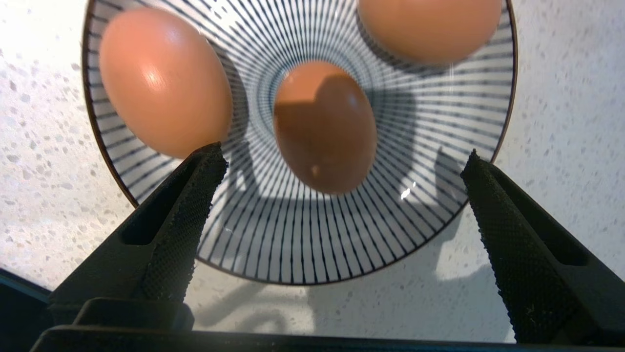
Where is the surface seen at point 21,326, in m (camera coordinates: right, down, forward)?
(-0.158, 0.081, 0.169)

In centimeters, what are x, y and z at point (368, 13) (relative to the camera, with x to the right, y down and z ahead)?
(2.1, -6.3, 12.2)

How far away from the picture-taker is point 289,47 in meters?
0.150

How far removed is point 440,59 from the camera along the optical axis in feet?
0.417

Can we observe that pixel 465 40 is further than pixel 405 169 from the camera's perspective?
No

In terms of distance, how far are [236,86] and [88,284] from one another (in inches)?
4.38

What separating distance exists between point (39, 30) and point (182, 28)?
0.081 m

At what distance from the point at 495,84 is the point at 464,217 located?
8.7cm

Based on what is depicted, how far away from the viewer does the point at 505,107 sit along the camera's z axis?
0.149 meters

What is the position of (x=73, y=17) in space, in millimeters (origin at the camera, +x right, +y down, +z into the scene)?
(-106, -69, 137)

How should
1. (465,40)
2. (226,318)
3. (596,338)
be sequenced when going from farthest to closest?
(226,318), (465,40), (596,338)

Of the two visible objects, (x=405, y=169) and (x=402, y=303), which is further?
(x=402, y=303)

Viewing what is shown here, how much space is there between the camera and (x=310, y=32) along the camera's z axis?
149mm

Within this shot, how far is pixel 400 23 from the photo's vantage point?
115 millimetres

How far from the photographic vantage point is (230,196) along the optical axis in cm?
16.7

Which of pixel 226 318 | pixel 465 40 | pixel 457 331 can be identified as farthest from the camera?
pixel 457 331

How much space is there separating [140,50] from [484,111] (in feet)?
0.493

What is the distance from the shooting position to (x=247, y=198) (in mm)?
169

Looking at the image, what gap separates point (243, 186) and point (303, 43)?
0.254ft

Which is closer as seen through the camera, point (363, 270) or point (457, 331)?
point (363, 270)

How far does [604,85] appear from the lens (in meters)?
0.186

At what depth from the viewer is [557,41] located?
0.172 m

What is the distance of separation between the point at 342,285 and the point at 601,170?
0.610 ft
